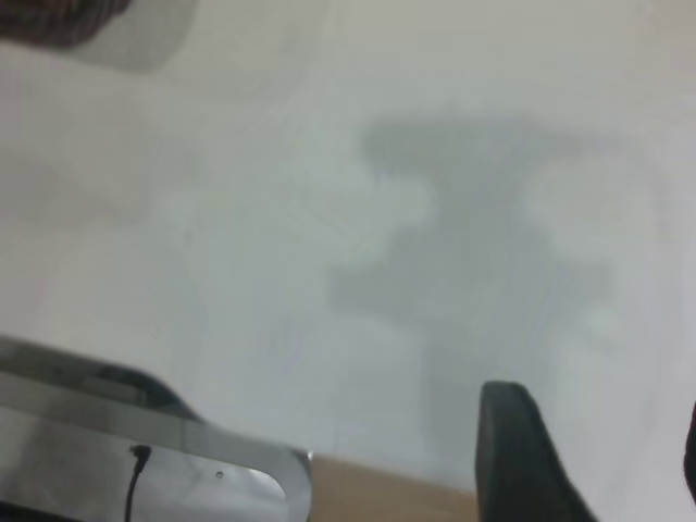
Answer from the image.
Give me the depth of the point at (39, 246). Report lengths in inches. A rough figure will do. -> 15 inches
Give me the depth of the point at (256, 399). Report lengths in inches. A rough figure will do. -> 15 inches
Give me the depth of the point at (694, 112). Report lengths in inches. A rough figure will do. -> 14 inches
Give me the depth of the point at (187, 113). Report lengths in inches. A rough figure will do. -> 14 inches
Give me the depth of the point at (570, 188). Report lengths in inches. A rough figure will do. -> 15 inches
